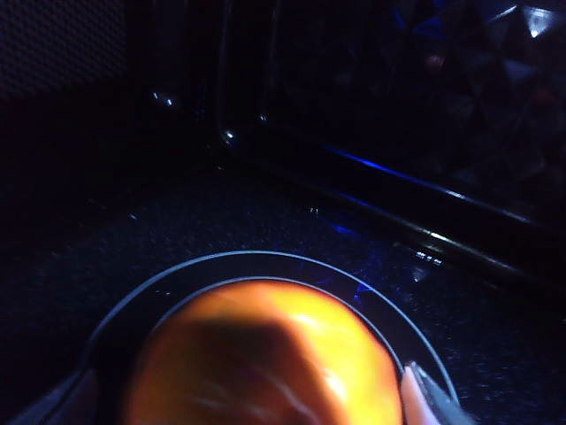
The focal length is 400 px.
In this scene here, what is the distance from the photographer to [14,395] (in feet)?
0.485

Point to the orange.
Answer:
(265, 353)

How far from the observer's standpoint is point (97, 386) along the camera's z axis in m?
0.088
